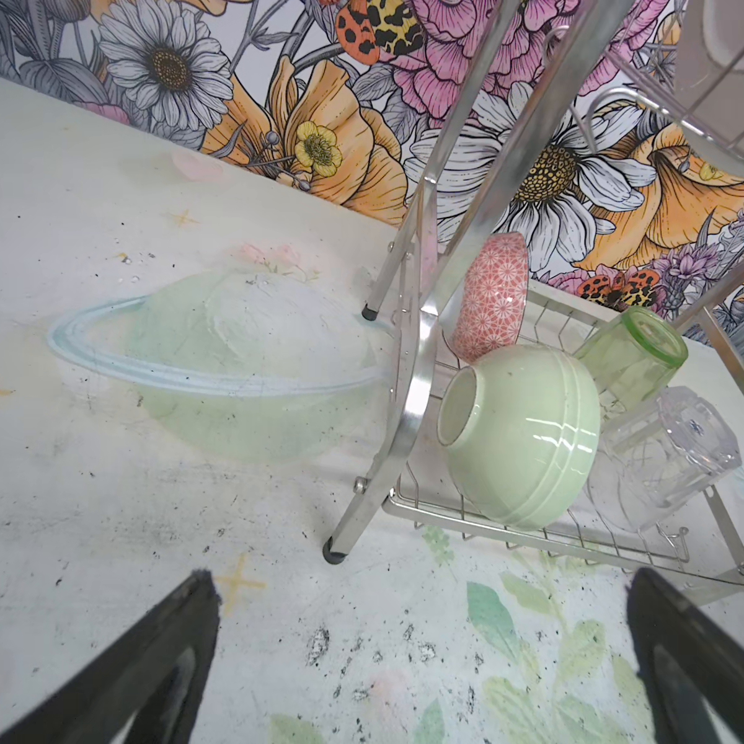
### To separate the green tumbler from the gripper, is it good advice to move the green tumbler toward the camera image's right?
Yes

### With respect to the green tumbler, does a leftward slide of the gripper in the camera image move it away from it or toward it?
Away from it

